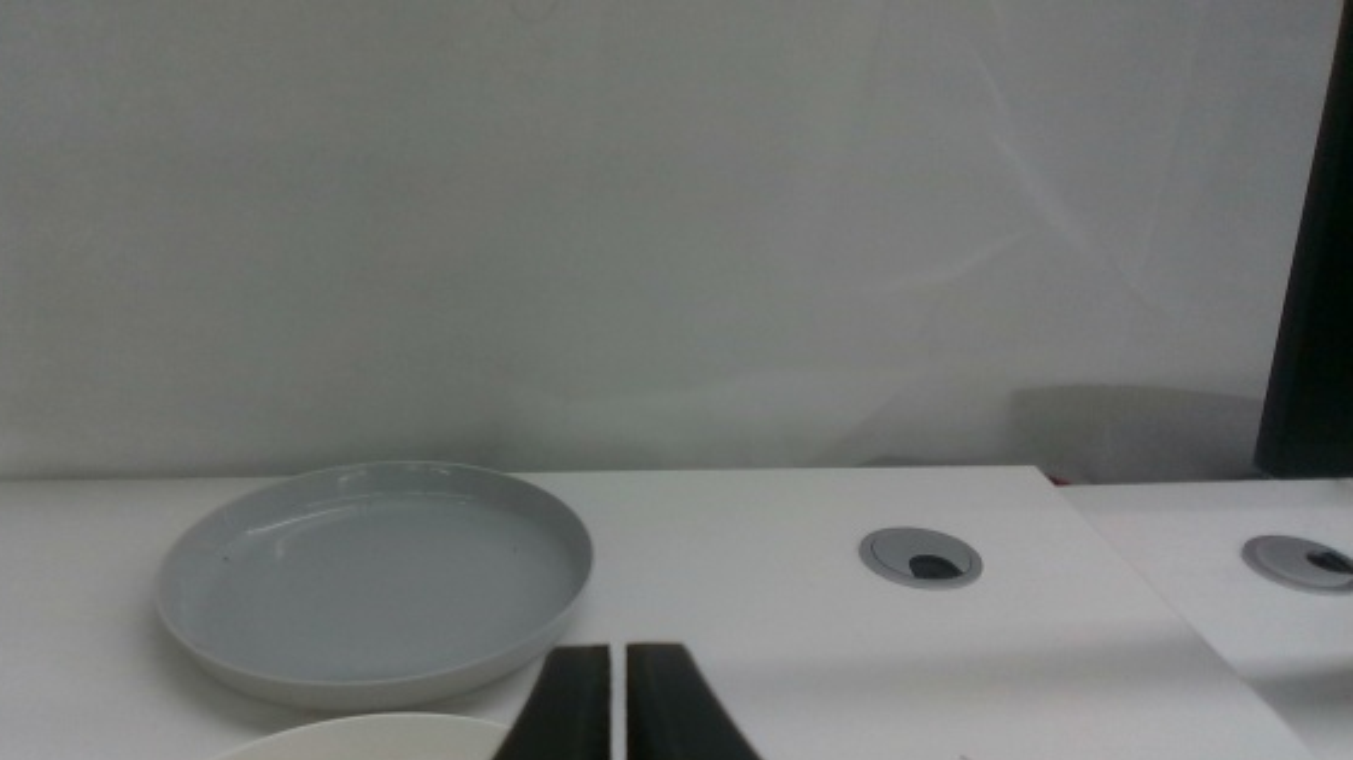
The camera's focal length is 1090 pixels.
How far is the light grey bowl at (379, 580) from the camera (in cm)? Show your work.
Physical size ≈ 18.2 cm
Opposite edges: (157, 606), (590, 567)
Size in the image = √((590 − 157)² + (606 − 567)²) = 435 px
Depth = focal length × physical size / size in the image = 1090 × 18.2 / 435 = 45.6 cm
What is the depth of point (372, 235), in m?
0.56
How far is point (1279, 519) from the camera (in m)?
0.61
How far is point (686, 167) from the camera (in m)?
0.56
